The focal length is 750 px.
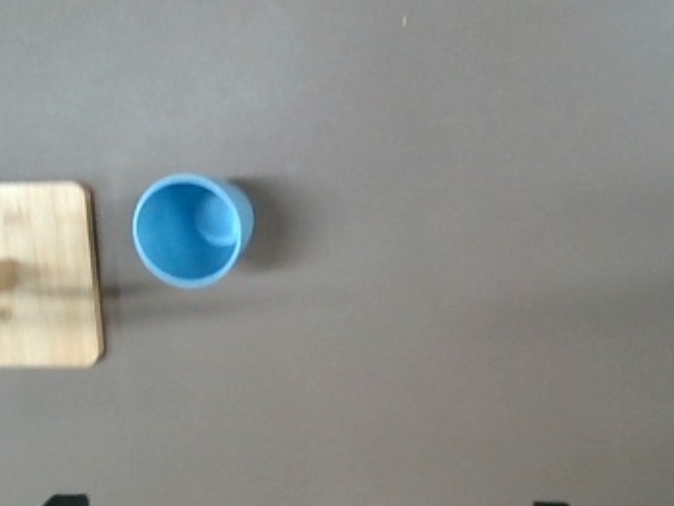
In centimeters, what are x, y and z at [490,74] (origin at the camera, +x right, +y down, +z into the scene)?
(12.3, -14.4, 59.9)

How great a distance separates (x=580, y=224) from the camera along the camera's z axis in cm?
61.1

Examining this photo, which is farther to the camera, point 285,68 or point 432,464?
point 432,464

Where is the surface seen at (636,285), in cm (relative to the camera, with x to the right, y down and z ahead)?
(25.0, 2.7, 61.5)

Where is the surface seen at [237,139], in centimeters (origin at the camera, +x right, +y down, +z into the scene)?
(-8.2, -9.4, 62.5)

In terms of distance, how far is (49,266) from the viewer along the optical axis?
0.65m

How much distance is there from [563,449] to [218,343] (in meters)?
0.31

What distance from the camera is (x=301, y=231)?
0.63 m

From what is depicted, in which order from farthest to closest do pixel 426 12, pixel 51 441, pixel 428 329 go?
pixel 51 441
pixel 428 329
pixel 426 12

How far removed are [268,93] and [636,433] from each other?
16.81 inches

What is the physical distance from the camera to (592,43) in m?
0.59

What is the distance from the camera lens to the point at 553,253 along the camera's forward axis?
2.023 feet

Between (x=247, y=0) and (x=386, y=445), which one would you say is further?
(x=386, y=445)

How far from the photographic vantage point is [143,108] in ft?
2.06

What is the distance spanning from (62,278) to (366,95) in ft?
0.99

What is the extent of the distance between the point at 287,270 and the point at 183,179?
0.442ft

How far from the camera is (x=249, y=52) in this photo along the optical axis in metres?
0.61

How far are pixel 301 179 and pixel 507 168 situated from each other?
0.17m

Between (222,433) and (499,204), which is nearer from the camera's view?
(499,204)

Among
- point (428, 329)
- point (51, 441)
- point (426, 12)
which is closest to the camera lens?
point (426, 12)

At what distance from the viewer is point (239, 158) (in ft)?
2.06

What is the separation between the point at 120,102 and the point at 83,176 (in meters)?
0.07

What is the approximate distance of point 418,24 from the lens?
23.54 inches
